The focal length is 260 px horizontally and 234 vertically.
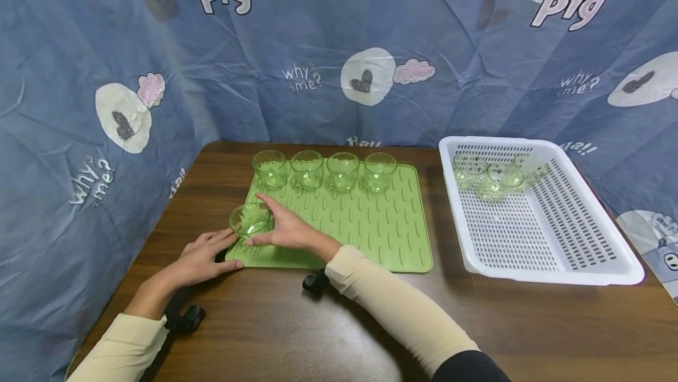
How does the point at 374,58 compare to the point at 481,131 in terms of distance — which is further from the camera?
the point at 481,131

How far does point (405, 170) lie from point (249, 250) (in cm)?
41.3

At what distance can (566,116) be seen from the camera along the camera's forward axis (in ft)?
1.995

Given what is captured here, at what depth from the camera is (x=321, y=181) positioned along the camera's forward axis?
617 millimetres

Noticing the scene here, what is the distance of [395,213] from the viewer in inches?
22.42

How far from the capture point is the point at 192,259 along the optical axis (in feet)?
1.384

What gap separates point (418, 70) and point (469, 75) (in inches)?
4.39

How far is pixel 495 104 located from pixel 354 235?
464mm

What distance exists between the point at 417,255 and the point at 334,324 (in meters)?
0.206

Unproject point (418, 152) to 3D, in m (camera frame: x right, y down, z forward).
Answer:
(0.196, -0.118, 0.710)

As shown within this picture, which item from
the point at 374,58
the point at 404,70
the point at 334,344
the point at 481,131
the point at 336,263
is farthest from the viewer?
the point at 481,131

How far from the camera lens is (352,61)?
49.5cm

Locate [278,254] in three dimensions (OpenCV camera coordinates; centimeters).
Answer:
(-13.5, 13.9, 50.2)

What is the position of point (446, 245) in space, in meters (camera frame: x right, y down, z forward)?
(0.200, 0.123, 0.521)

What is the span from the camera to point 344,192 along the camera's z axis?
604 mm

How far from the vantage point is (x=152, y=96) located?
1.644ft

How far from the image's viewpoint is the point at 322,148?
0.712 meters

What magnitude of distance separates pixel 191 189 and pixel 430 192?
0.575 meters

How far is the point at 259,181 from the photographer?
0.623 metres

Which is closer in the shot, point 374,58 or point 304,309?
point 304,309

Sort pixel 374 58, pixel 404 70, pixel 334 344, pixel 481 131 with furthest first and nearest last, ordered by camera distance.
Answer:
pixel 481 131
pixel 404 70
pixel 374 58
pixel 334 344

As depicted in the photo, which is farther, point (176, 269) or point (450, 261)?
point (450, 261)

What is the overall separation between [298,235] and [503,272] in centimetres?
32.7
